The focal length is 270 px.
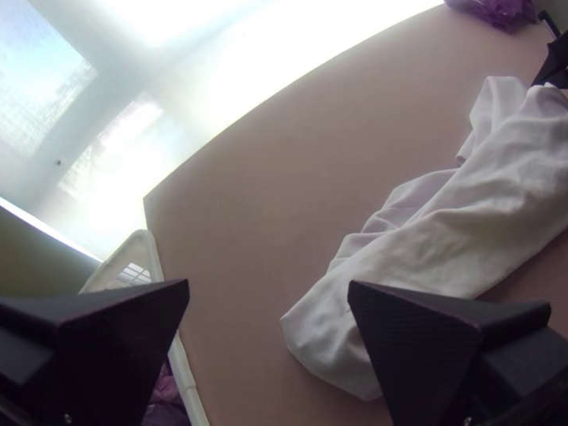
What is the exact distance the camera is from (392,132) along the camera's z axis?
378mm

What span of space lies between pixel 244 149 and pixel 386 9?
0.62 meters

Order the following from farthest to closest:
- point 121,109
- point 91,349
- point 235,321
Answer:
point 121,109 > point 235,321 > point 91,349

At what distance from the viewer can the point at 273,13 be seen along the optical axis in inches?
21.35

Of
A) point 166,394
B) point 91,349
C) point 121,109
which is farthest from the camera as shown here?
point 121,109

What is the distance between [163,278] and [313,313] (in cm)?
29.9

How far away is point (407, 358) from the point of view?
0.07m

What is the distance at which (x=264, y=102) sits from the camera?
1.785ft

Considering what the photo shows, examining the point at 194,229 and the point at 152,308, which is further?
the point at 194,229

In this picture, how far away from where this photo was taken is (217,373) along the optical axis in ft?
1.00

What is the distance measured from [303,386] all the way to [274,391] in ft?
0.12

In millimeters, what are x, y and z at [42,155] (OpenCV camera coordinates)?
(-613, -153, 481)

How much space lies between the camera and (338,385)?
0.692 feet

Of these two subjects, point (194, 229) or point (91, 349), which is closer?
point (91, 349)

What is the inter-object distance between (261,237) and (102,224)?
62.8 centimetres

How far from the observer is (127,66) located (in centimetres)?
47.8

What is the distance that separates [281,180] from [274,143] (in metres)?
0.09

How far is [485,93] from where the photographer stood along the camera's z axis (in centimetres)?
33.5

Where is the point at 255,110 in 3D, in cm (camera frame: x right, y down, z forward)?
(-5.9, -21.7, 54.2)

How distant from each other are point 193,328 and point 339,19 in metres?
0.80

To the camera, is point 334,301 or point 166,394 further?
point 166,394

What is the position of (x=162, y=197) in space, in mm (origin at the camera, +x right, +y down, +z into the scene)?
(-255, -33, 530)

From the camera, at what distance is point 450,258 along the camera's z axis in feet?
0.73
